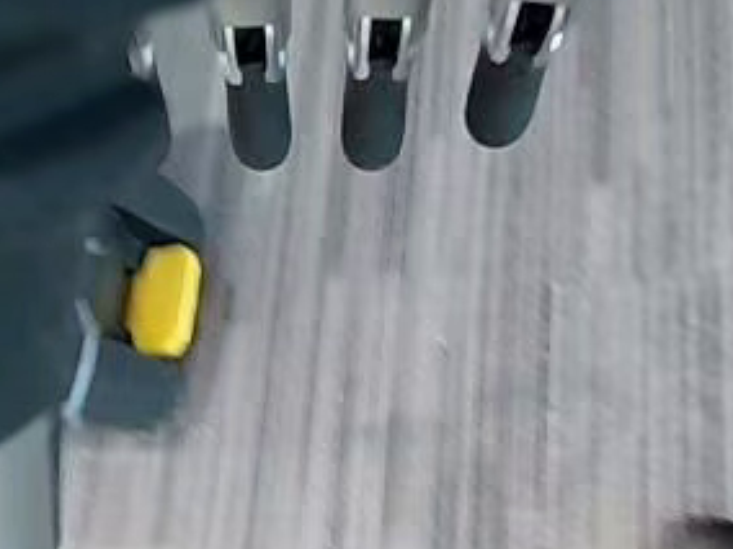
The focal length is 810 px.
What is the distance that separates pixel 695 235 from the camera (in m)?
0.681

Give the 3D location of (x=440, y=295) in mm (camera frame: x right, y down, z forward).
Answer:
(62, 18, 736)

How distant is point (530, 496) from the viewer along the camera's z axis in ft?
2.148

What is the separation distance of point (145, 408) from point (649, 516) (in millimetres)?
453

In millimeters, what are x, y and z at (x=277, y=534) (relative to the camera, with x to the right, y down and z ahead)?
(-79, 234, 713)

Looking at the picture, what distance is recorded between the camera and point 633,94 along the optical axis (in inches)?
29.05

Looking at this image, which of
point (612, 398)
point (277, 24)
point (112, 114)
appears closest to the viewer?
point (112, 114)

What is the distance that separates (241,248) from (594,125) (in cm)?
34.5

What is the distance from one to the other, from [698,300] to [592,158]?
0.147 meters

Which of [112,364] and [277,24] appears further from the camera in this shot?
[112,364]

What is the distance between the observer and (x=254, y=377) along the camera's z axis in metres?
0.774

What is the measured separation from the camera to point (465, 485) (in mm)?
673

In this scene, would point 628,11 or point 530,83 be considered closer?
point 530,83

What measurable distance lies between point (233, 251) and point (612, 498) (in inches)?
16.56

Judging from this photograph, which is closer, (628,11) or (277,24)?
(277,24)

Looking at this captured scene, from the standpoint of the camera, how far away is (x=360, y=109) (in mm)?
181

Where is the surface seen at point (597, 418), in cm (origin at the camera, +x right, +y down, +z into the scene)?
(17.3, 11.2, 65.8)

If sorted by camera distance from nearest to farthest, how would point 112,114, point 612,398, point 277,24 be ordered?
point 112,114 → point 277,24 → point 612,398

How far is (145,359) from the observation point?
78.8 centimetres

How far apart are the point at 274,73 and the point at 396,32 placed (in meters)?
0.025

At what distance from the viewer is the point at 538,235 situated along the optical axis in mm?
723

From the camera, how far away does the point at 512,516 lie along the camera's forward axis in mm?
654

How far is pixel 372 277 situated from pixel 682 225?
0.822 feet
